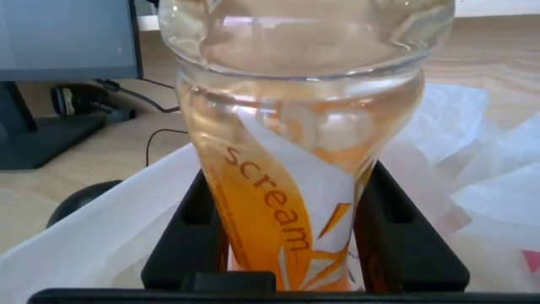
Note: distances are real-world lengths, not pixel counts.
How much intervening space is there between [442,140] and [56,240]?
0.647 ft

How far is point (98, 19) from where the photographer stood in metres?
0.354

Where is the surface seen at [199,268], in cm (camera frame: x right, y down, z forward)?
(-1.8, 2.9, 6.8)

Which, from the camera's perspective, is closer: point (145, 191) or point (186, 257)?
point (186, 257)

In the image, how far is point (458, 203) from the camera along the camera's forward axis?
145 millimetres

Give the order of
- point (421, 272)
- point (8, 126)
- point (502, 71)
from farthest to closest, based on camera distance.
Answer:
1. point (8, 126)
2. point (502, 71)
3. point (421, 272)

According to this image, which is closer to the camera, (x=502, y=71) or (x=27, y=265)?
(x=27, y=265)

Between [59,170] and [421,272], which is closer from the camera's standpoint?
[421,272]

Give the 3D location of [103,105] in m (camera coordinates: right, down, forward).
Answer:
(-0.336, -0.095, 0.550)

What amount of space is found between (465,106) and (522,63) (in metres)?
0.285

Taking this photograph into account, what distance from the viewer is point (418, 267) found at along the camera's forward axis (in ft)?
0.218

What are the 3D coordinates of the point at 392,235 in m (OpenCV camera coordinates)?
(0.033, 0.023, 0.075)

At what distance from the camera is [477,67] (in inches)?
14.09

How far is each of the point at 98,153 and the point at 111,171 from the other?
7.1 centimetres

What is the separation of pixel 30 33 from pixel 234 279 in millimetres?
463

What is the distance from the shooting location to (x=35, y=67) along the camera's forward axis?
36.6 cm

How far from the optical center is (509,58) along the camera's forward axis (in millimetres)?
342

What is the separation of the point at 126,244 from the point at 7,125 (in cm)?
44.5

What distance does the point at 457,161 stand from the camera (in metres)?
0.152

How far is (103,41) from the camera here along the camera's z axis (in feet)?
1.184

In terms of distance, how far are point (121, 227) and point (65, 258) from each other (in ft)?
0.106

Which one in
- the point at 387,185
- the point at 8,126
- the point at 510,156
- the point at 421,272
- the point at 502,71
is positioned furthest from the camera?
the point at 8,126

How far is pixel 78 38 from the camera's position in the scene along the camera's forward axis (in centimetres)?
35.9
